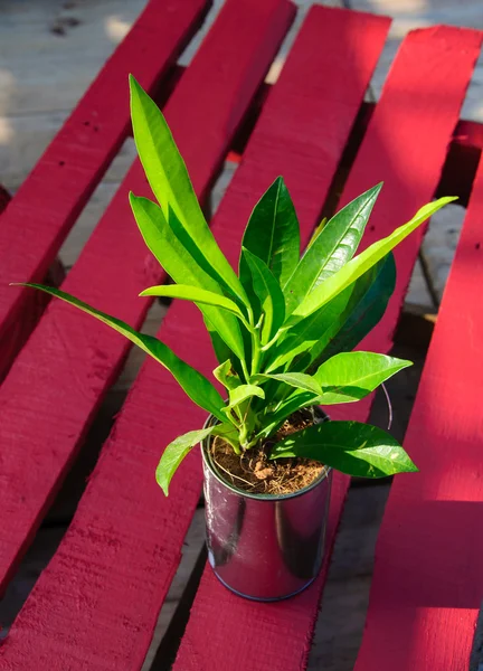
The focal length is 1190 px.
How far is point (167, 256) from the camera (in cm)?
72.8
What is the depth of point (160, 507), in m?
0.920
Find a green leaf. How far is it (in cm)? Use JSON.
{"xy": [174, 182], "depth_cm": 73.1}
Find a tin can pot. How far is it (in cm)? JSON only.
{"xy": [264, 534], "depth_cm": 80.6}
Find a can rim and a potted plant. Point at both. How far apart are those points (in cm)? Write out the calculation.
Can rim: at (249, 494), depth: about 77.5 cm
Potted plant: at (268, 365), depth: about 77.2 cm
Gap in the image plane: about 8.5 cm
Depth gap = 77.5 - 77.2 = 0.3 cm
Total distance = sqrt(gap in the image plane^2 + depth gap^2) = sqrt(8.5^2 + 0.3^2) = 8.5 cm
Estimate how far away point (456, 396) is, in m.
0.979
